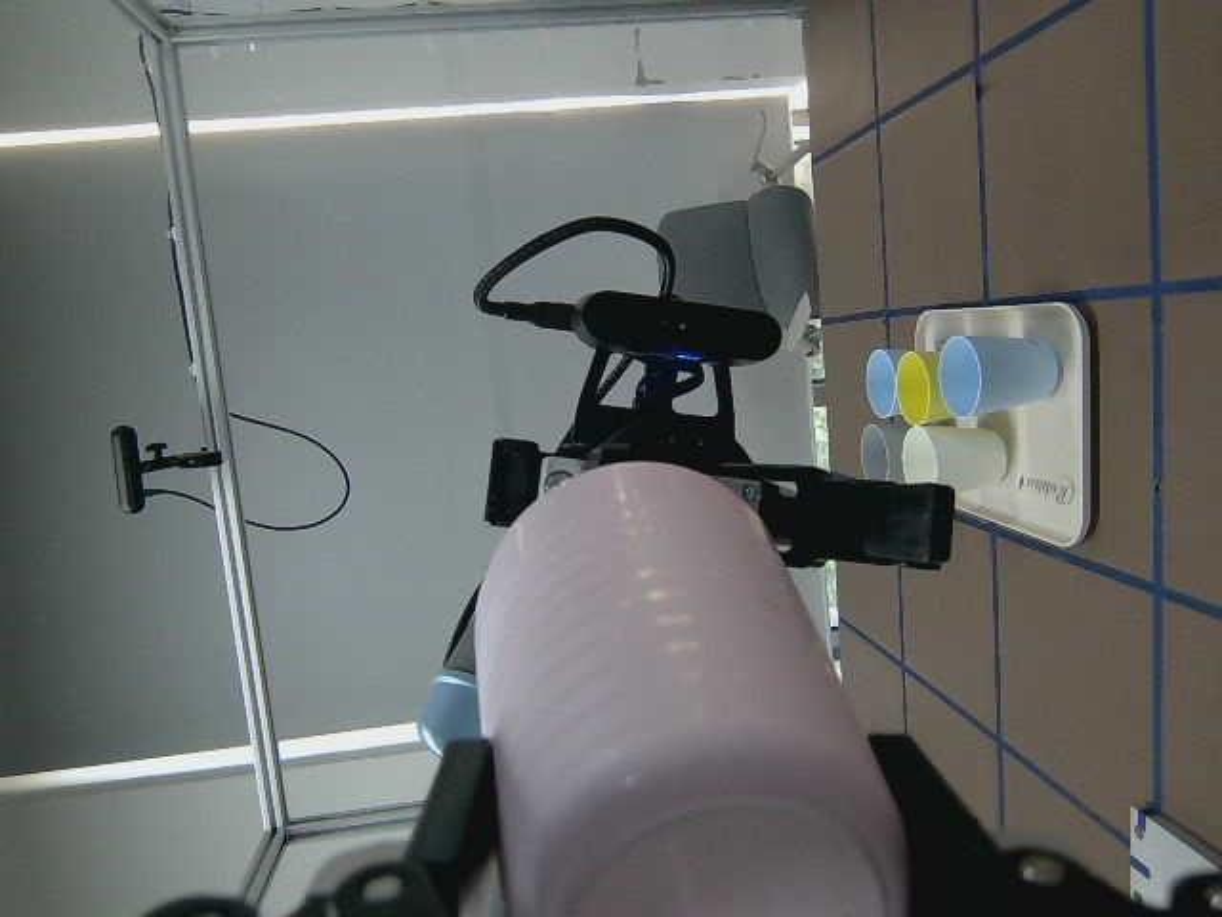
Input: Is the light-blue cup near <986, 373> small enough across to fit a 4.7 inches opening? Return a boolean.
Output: True
